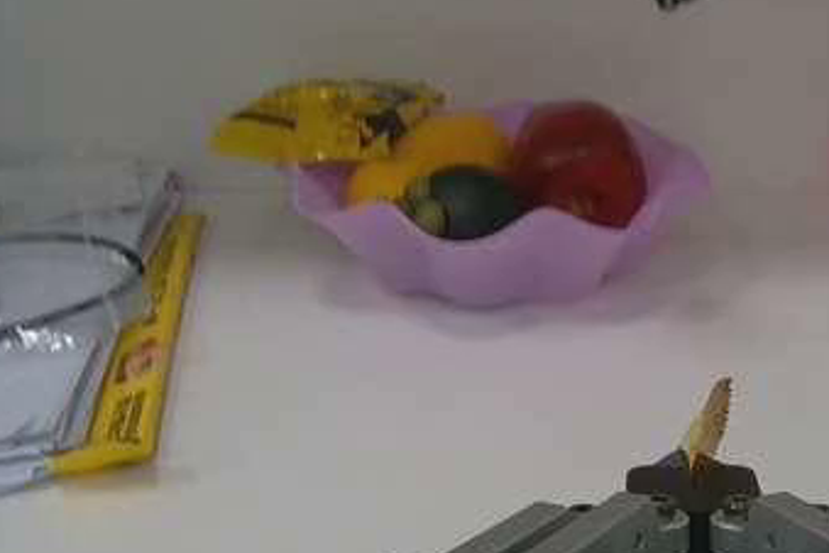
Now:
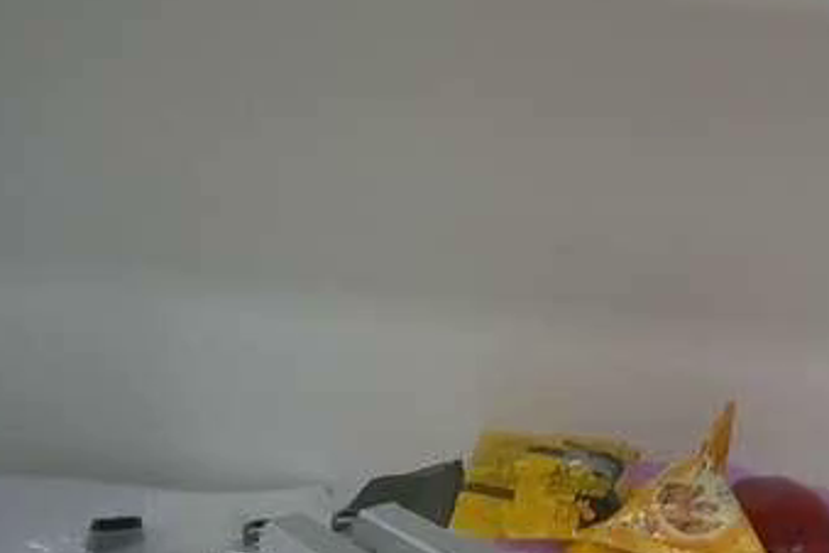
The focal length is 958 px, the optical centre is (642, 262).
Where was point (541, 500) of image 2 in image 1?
[323, 126]
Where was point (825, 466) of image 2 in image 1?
[635, 99]
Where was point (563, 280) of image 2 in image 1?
out of view
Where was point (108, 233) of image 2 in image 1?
out of view
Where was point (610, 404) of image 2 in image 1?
[407, 49]
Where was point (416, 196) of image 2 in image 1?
out of view
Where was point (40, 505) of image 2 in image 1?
out of view
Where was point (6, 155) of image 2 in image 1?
out of view
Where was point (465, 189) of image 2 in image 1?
out of view
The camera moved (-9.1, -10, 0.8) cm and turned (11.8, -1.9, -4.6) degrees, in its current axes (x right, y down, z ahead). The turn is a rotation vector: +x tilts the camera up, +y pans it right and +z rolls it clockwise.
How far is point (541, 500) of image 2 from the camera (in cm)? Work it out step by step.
Same point in image 1: (323, 126)
Lens distortion: small
Without the rotation = (323, 126) rotated by (-11.8, 1.9, 4.6) degrees = (365, 301)
Parallax in y = 301 - 500 = -199 px
Pixels from centre = 301 - 262 = 39 px
Depth = (focal length * move down - pixels from centre * move ahead) / parallax = (958 * (-10) - 39 * 0.8) / (-199) = (-9580 - 31.2) / (-199) = -9611.2 / (-199) = 48.3 cm
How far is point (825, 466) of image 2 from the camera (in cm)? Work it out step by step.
Same point in image 1: (635, 99)
Lens distortion: small
Without the rotation = (635, 99) rotated by (-11.8, 1.9, 4.6) degrees = (672, 299)
Parallax in y = 299 - 466 = -167 px
Pixels from centre = 299 - 262 = 37 px
Depth = (focal length * move down - pixels from centre * move ahead) / parallax = (958 * (-10) - 37 * 0.8) / (-167) = (-9580 - 29.6) / (-167) = -9609.6 / (-167) = 57.5 cm
